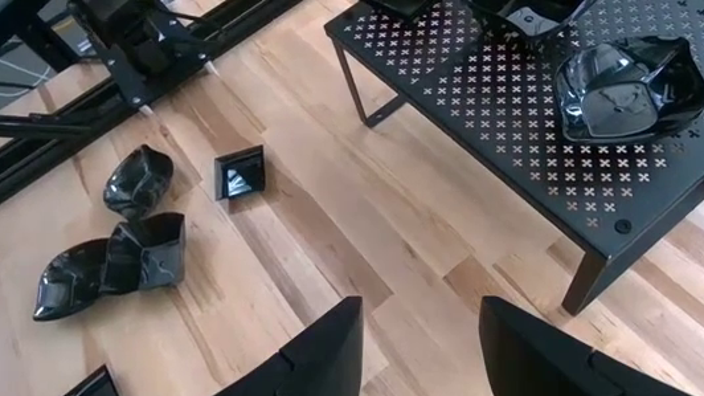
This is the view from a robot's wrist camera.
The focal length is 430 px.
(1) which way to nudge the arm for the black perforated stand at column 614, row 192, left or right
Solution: right
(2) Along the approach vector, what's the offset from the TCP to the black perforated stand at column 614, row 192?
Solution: ~17.3 cm
